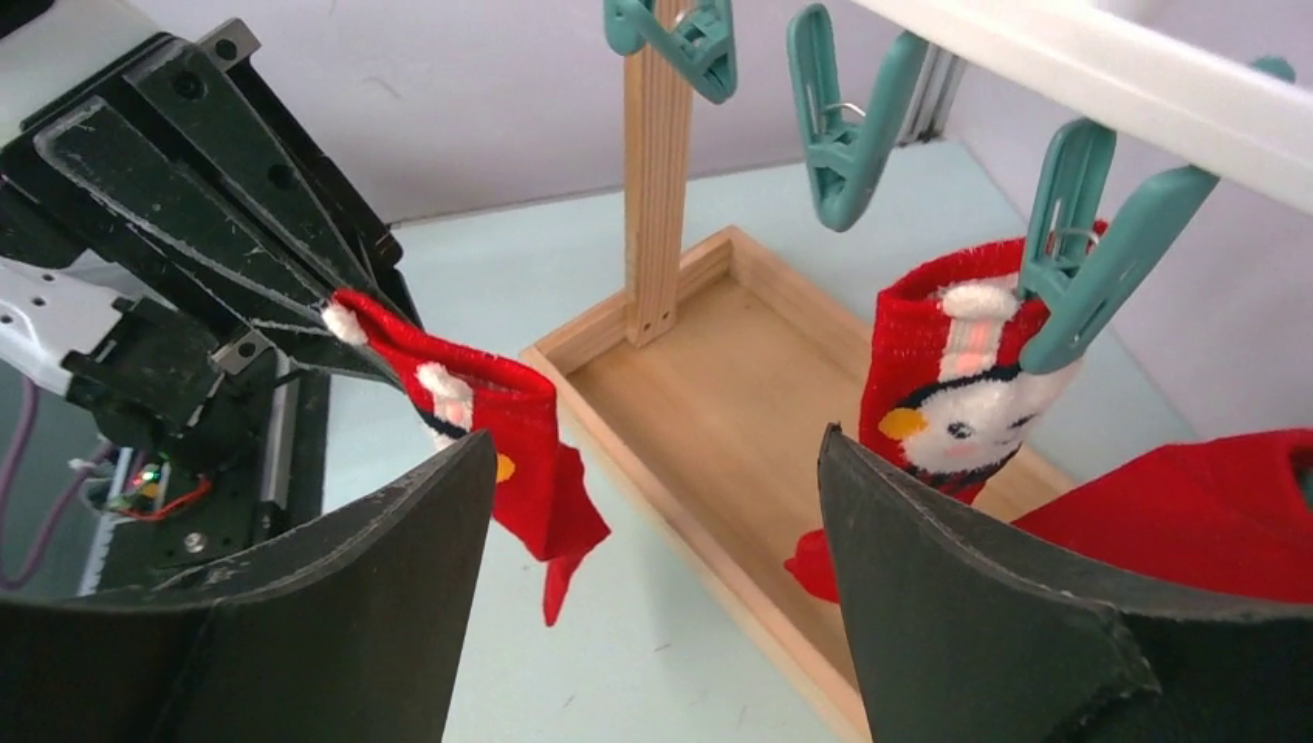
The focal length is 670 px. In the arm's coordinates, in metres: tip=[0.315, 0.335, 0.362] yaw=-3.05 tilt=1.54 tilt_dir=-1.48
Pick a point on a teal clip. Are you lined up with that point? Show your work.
Teal clip: pixel (1083, 277)
Where the gripper would land if it went straight down: (655, 725)
Offset right in the image ≈ 0.094 m
Offset up in the image ≈ 0.028 m
Image right, in the arm's axes = (cos(yaw), sin(yaw)) = (cos(-3.05), sin(-3.05)) = (-0.996, -0.091)
Image up, in the arm's axes = (-sin(yaw), cos(yaw)) = (0.091, -0.996)
Move = offset right * image right + offset up * image up = 0.094 * (-0.996, -0.091) + 0.028 * (0.091, -0.996) = (-0.091, -0.036) m
Goal = tip + move = (0.315, 0.335) + (-0.091, -0.036) = (0.224, 0.299) m
Length of the move = sqrt((-0.091)^2 + (-0.036)^2) = 0.098 m
Lined up (within 0.02 m)? 0.098 >= 0.02, so no
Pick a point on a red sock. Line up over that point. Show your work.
Red sock: pixel (471, 390)
Where the gripper would land if it went straight down: (655, 725)
Offset right in the image ≈ -0.051 m
Offset up in the image ≈ 0.032 m
Image right, in the arm's axes = (cos(yaw), sin(yaw)) = (cos(-3.05), sin(-3.05)) = (-0.996, -0.091)
Image up, in the arm's axes = (-sin(yaw), cos(yaw)) = (0.091, -0.996)
Move = offset right * image right + offset up * image up = -0.051 * (-0.996, -0.091) + 0.032 * (0.091, -0.996) = (0.054, -0.027) m
Goal = tip + move = (0.315, 0.335) + (0.054, -0.027) = (0.369, 0.308) m
Length of the move = sqrt(0.054^2 + (-0.027)^2) = 0.060 m
Lined up before moving (within 0.02 m)? 0.060 >= 0.02, so no
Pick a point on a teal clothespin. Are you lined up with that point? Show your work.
Teal clothespin: pixel (846, 147)
Where the gripper would land if it went straight down: (655, 725)
Offset right in the image ≈ 0.050 m
Offset up in the image ≈ 0.074 m
Image right, in the arm's axes = (cos(yaw), sin(yaw)) = (cos(-3.05), sin(-3.05)) = (-0.996, -0.091)
Image up, in the arm's axes = (-sin(yaw), cos(yaw)) = (0.091, -0.996)
Move = offset right * image right + offset up * image up = 0.050 * (-0.996, -0.091) + 0.074 * (0.091, -0.996) = (-0.043, -0.078) m
Goal = tip + move = (0.315, 0.335) + (-0.043, -0.078) = (0.272, 0.257) m
Length of the move = sqrt((-0.043)^2 + (-0.078)^2) = 0.089 m
Lined up (within 0.02 m)? 0.089 >= 0.02, so no
